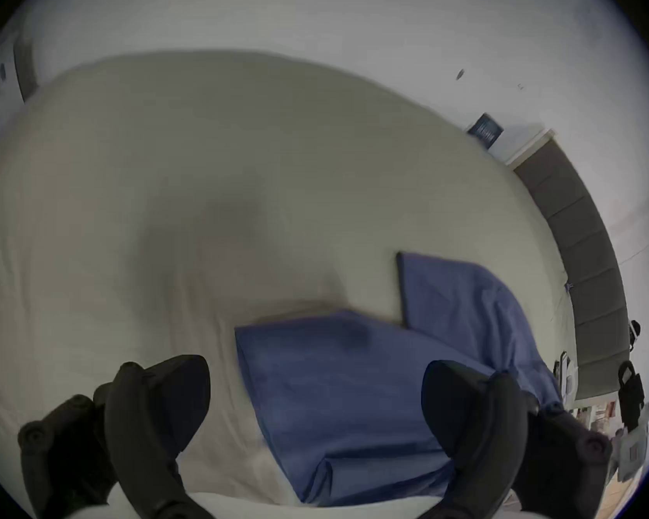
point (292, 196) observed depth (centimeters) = 22.1
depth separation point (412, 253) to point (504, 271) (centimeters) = 8.4
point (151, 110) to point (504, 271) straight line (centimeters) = 66.0
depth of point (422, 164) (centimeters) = 35.9
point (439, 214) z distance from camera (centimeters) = 30.7
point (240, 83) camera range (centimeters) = 29.6
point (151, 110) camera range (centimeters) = 20.6
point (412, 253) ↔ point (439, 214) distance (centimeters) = 11.1
